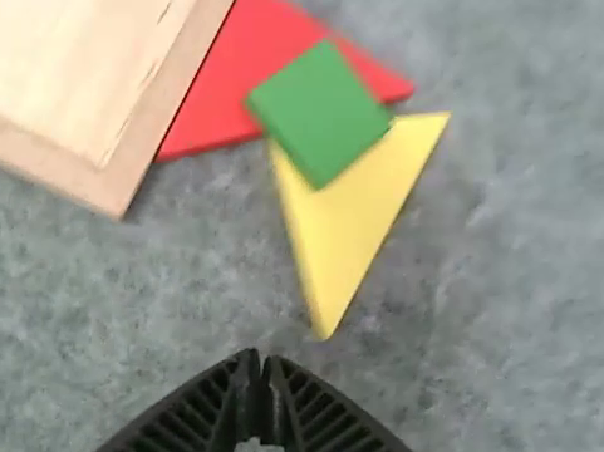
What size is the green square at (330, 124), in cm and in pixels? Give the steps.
Real size: about 3.6 cm
Opposite edges: (283, 68), (357, 157)
Size in the image = sqrt((357 - 283)^2 + (157 - 68)^2) = 116 px
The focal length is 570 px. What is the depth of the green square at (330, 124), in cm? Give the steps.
Depth = focal length * real size / size in the image = 570 * 3.6 / 116 = 17.7 cm
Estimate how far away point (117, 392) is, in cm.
16.3
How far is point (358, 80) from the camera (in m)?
0.19
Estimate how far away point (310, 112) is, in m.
0.18
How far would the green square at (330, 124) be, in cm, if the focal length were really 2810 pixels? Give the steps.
Depth = focal length * real size / size in the image = 2810 * 3.6 / 116 = 87.2 cm
